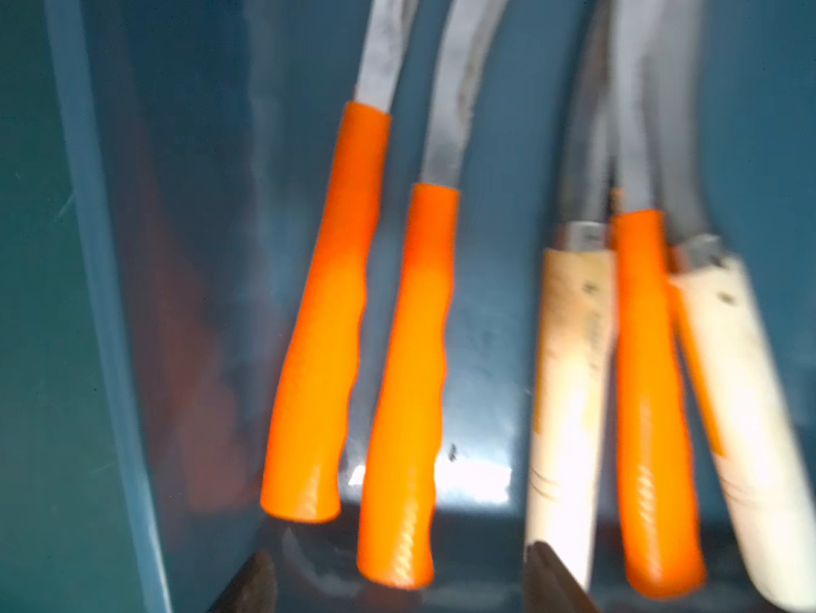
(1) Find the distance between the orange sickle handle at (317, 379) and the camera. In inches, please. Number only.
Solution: 6.0
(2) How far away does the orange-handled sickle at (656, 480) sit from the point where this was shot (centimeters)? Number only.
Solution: 15.7
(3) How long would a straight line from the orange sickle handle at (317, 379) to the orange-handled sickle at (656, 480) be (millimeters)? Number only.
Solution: 135
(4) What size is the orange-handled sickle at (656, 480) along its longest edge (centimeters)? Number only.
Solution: 14.3
